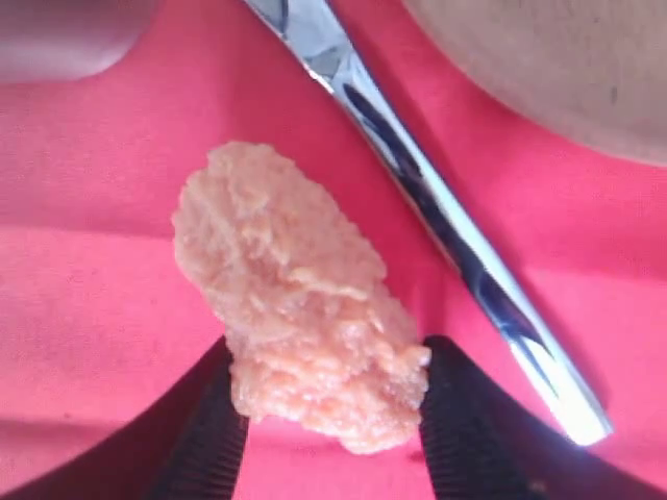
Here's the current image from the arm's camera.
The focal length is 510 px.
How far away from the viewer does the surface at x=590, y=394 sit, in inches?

approx. 4.9 in

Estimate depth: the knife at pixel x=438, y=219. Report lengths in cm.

approx. 11.9 cm

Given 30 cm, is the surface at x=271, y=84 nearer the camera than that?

yes

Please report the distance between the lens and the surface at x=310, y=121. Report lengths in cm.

approx. 12.0 cm

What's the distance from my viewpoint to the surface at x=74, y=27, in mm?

approx. 95 mm

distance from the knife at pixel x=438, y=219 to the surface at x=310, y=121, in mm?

approx. 38 mm

